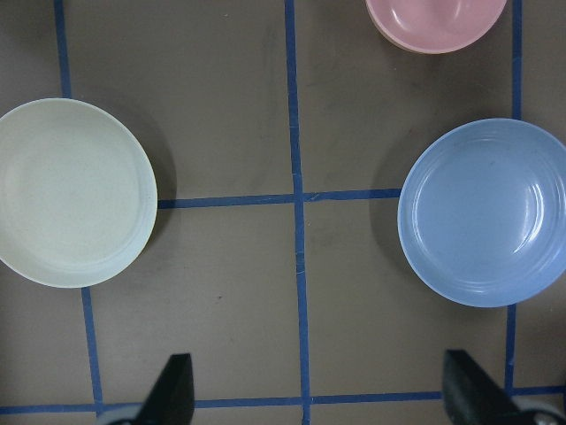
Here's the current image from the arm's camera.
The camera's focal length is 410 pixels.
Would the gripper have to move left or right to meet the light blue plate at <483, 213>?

right

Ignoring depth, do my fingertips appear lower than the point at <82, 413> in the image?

no

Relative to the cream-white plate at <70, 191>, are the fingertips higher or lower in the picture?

lower

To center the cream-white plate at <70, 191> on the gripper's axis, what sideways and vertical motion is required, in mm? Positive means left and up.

249, 48

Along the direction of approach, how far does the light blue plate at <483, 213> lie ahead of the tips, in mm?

297

